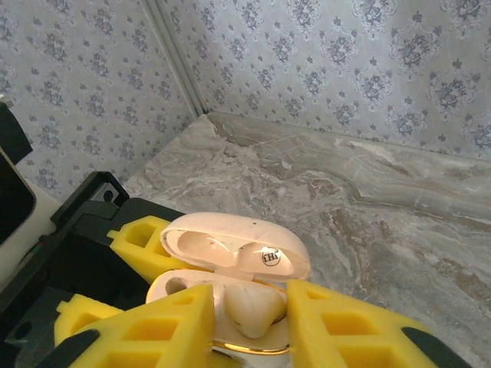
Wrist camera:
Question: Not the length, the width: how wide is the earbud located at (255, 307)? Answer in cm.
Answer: 1.7 centimeters

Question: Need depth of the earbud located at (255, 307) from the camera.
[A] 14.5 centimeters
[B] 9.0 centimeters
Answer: B

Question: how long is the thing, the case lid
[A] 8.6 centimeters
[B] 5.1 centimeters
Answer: B

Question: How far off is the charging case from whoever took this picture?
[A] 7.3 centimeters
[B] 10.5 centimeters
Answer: B

